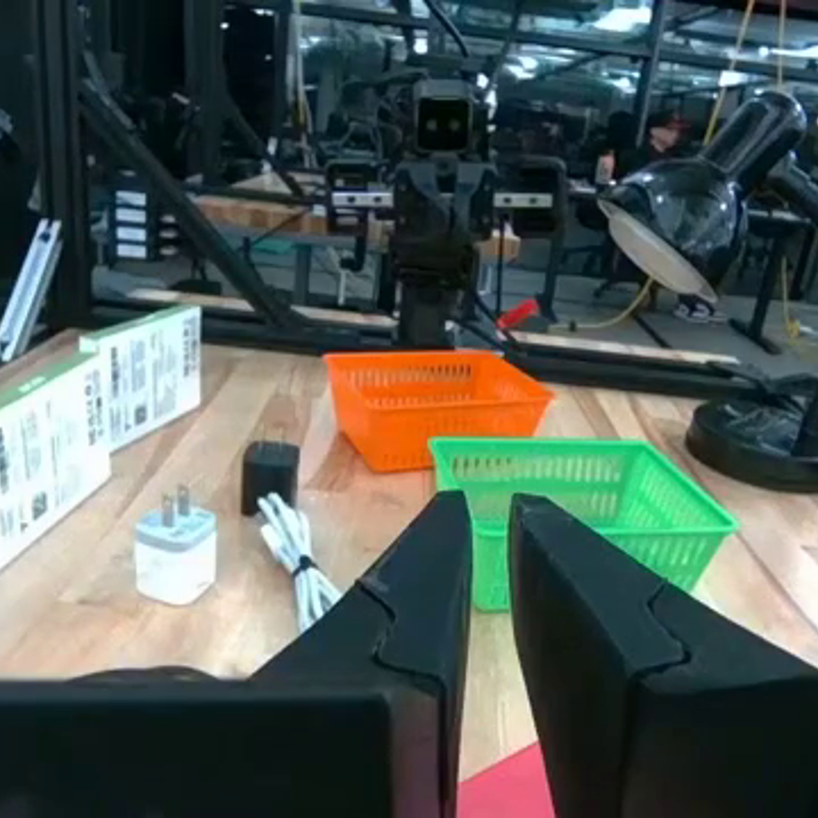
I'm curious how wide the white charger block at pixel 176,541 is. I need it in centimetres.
Probably around 4 centimetres.

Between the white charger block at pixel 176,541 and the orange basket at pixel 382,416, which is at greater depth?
The orange basket is further.

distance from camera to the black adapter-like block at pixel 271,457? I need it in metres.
Around 0.46 metres.

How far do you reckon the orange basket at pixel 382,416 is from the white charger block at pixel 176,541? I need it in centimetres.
approx 19 centimetres

